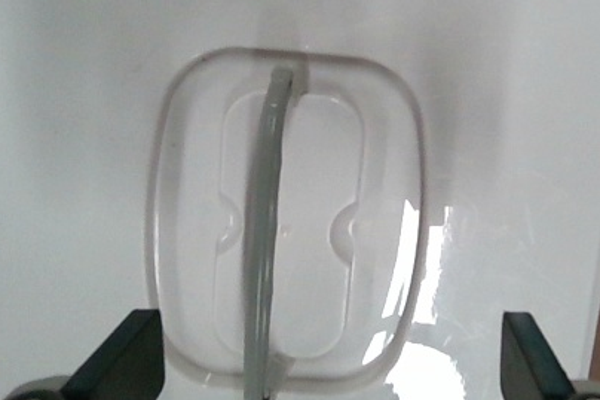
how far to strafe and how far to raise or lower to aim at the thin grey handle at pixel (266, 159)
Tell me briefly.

Roughly 2.4 cm to the left and 4.8 cm up.

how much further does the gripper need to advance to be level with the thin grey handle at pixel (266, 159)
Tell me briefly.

3.5 cm.

